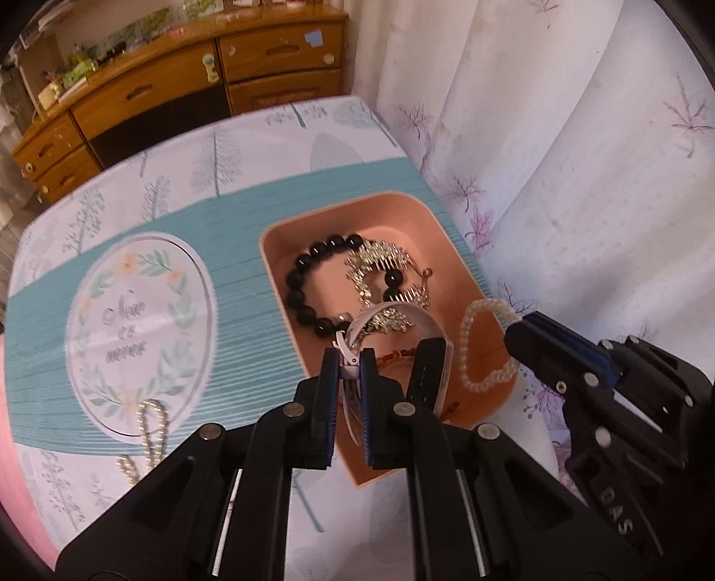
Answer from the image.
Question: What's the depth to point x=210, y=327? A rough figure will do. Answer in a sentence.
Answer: Point x=210, y=327 sits 20 centimeters from the camera.

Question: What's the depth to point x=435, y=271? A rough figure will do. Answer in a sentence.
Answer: Point x=435, y=271 sits 22 centimeters from the camera.

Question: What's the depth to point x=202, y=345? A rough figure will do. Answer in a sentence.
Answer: Point x=202, y=345 sits 19 centimeters from the camera.

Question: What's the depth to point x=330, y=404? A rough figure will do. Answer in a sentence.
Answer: Point x=330, y=404 sits 8 centimeters from the camera.

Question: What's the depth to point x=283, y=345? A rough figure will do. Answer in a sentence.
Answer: Point x=283, y=345 sits 20 centimeters from the camera.

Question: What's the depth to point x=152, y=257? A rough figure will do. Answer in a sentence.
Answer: Point x=152, y=257 sits 22 centimeters from the camera.

